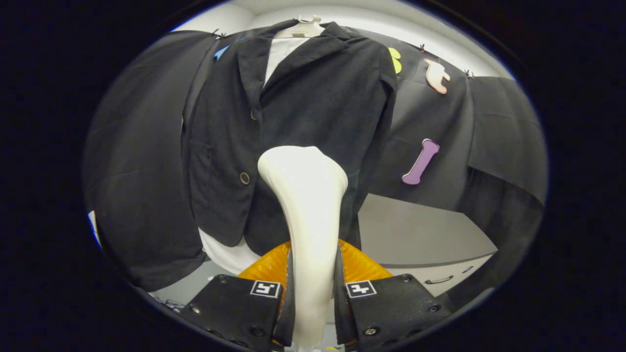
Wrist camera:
In this picture, how far from the camera is the surface at <256, 148>? (Unit: millimeters) Answer: 246mm.
Tell me which of the white garment steamer located at <305, 205> and the black jacket located at <313, 102> is more distant from the lens. Answer: The black jacket.
Estimate how far from the lens the surface at <243, 196> is. (Unit: millimeters) Answer: 261mm.
Depth reading at the surface at <437, 145>? (Unit: millimeters) Answer: 640mm.
Need depth of the surface at <205, 265> from the camera. (Unit: millimeters) Answer: 867mm.
